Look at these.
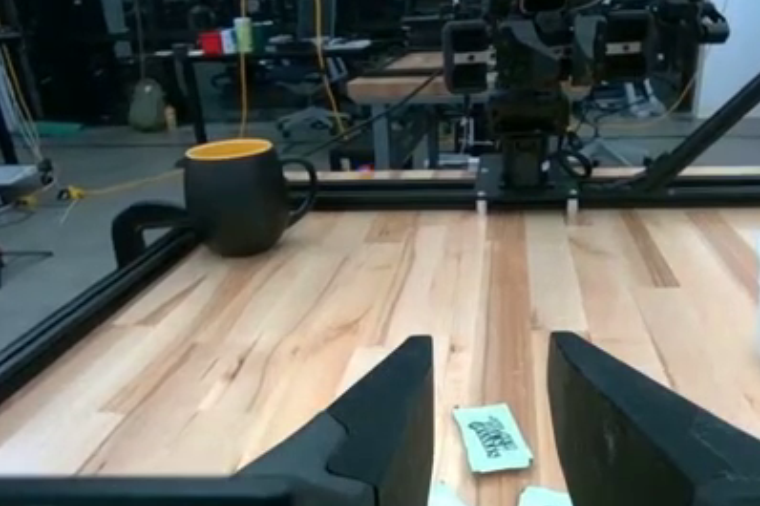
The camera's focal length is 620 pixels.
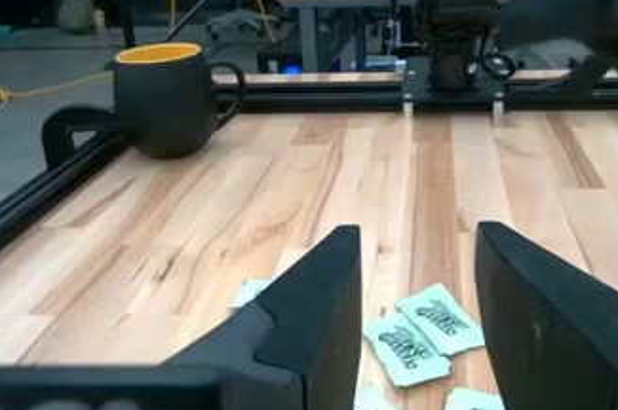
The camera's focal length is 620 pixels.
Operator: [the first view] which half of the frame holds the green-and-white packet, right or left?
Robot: Right
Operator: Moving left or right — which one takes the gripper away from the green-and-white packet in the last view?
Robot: Left
